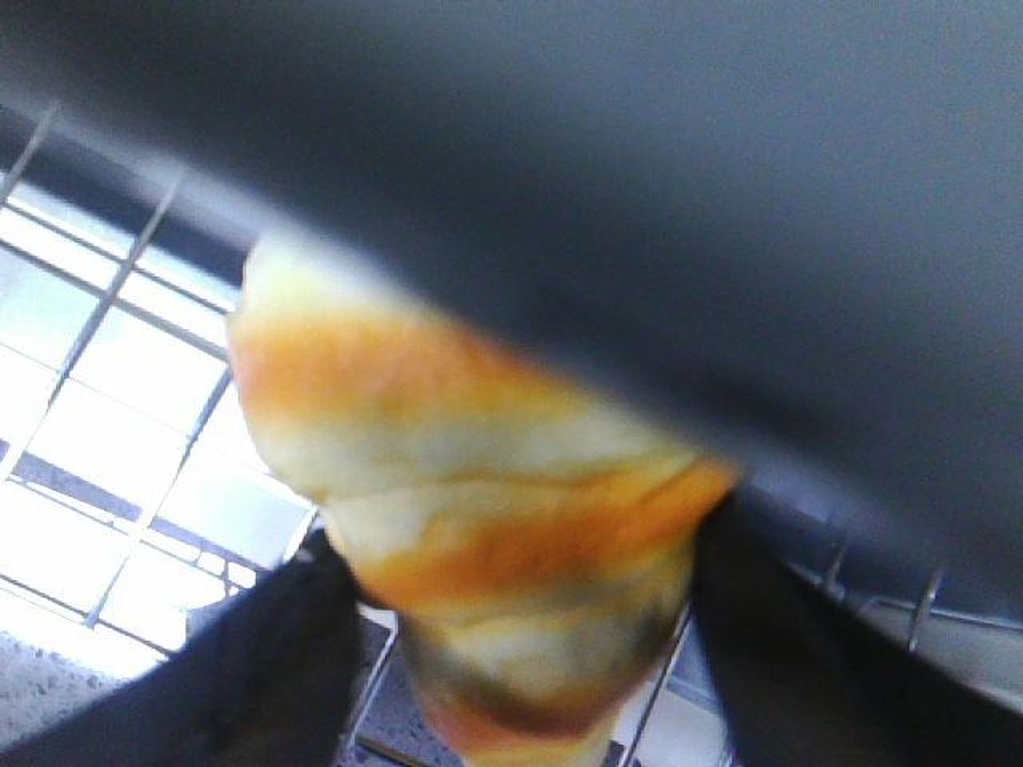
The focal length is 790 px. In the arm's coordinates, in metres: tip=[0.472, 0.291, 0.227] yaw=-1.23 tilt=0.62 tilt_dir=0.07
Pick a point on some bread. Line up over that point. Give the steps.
Bread: at (502, 507)
Going straight down, the gripper lands at: (526, 581)
Offset right in the picture ≈ -0.009 m
Offset up in the picture ≈ 0.008 m
Picture right, in the arm's axes = (cos(yaw), sin(yaw)) = (cos(-1.23), sin(-1.23)) = (0.334, -0.942)
Picture up, in the arm's axes = (-sin(yaw), cos(yaw)) = (0.942, 0.334)
Move = offset right * picture right + offset up * picture up = -0.009 * (0.334, -0.942) + 0.008 * (0.942, 0.334) = (0.005, 0.011) m
Goal = tip + move = (0.472, 0.291) + (0.005, 0.011) = (0.477, 0.302) m
Distance to move = sqrt(0.005^2 + 0.011^2) = 0.012 m
Lined up before the move (within 0.02 m)? 0.012 < 0.02, so yes
